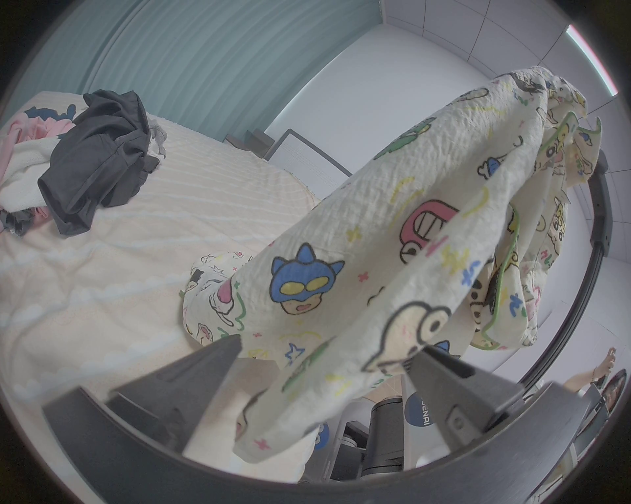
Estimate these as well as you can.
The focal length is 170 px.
Which is closest to the camera between the spot at pixel 222,117 and the spot at pixel 238,181?
Answer: spot at pixel 238,181
Is the gap between the camera and the spot at pixel 248,196 smaller than 1.2 m? Yes or no?
Answer: Yes
please estimate depth for the spot at pixel 180,159
In m, please. Number only.
Answer: 0.462
Depth to the spot at pixel 393,122, please. In m, please. Number only.
Answer: 1.228
From this vantage point, how far off is the spot at pixel 288,193? In m, please. Number only.
Answer: 1.097
What's the depth to the spot at pixel 341,139? In m, please. Number only.
Answer: 1.409
